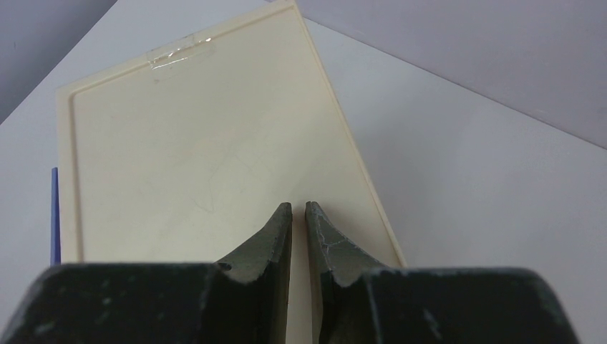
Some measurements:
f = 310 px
How long would a straight line from the point at [243, 170] to the point at [288, 149] be in inches? Tell me briefly. -> roughly 1.0in
Depth check: is the point at [406, 155] in front of the point at [268, 257] from the camera's point of view? Answer yes or no. -> no
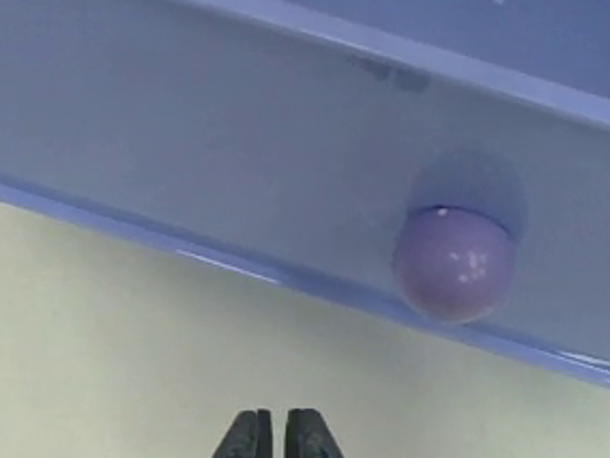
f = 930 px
How long would a straight line from the point at [209, 164] to the point at [267, 203] be in inches? Tell me briefly. -> roughly 0.5in
Depth check: is the point at [391, 396] in front of the point at [267, 203] from the camera's point of view? Answer yes or no. -> no
